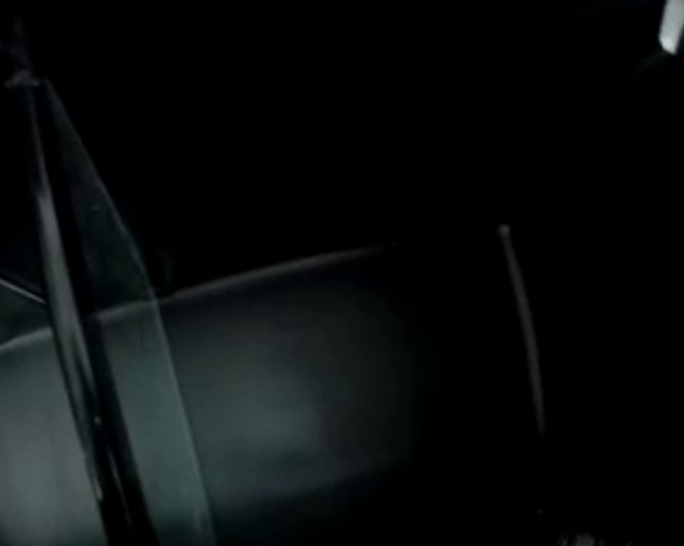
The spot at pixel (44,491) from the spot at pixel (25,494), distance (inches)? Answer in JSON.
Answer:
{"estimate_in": 0.7}
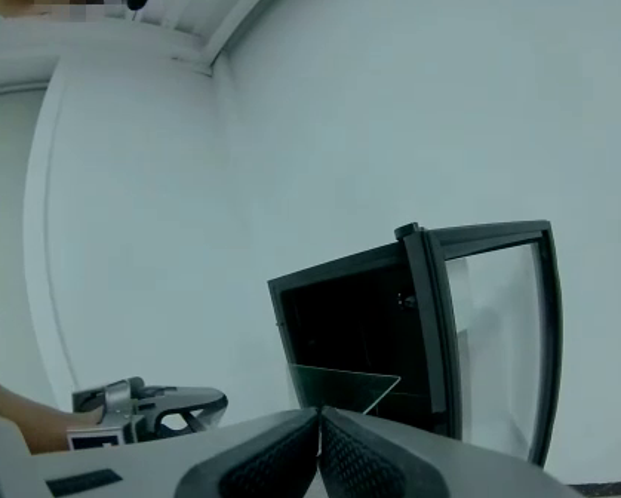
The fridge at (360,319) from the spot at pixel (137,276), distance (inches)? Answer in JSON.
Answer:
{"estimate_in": 35.7}
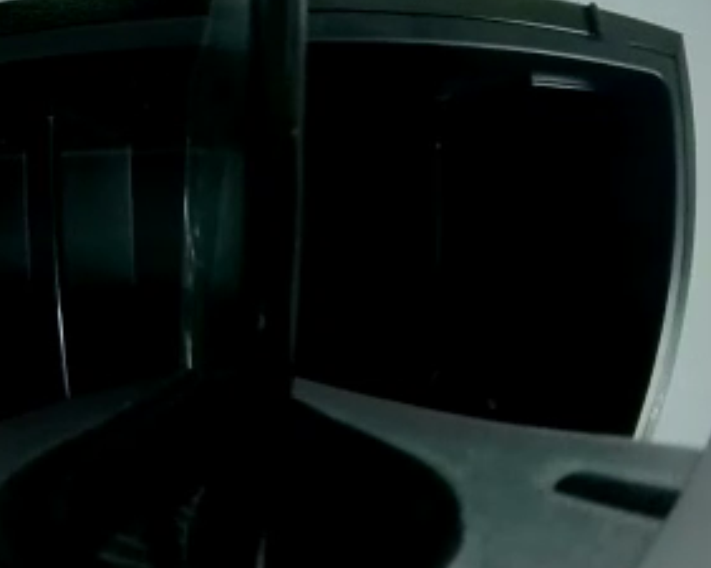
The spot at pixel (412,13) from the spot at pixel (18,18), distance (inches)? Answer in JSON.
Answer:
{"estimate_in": 7.6}
